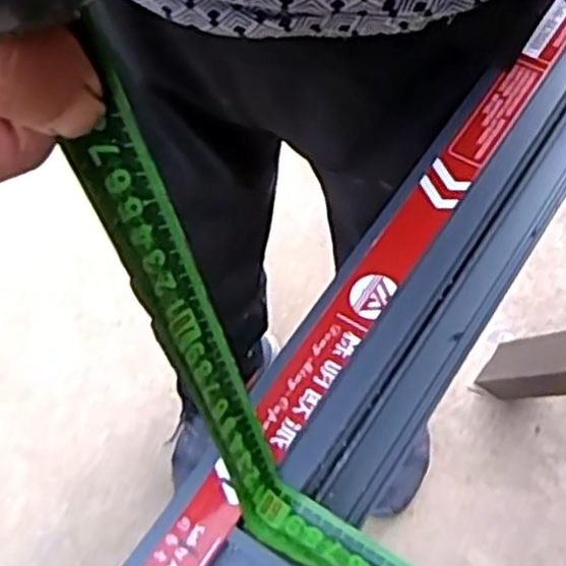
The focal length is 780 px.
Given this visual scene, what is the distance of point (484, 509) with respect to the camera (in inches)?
42.43

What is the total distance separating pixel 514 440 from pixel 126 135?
99.9cm

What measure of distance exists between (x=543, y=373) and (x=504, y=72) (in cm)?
61.1

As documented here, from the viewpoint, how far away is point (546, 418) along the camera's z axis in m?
1.110

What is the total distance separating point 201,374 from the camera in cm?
28.1

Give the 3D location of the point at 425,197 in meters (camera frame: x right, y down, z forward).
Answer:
(0.070, -0.042, 0.379)

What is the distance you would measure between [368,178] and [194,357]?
0.251 m

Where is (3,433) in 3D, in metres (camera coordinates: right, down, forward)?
(-0.415, 0.225, 1.212)

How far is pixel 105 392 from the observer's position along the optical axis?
1228 mm

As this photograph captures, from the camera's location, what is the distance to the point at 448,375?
405 mm

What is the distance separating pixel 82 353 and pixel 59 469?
18.4 cm

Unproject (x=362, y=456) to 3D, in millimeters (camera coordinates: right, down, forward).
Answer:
(40, 87, 391)

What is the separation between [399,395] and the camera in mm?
403

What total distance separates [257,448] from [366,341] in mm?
71

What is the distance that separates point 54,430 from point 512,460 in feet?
2.226

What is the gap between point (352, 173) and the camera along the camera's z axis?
49.6 centimetres

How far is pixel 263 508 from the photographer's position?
32.4cm

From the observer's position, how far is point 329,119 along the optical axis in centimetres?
45.2
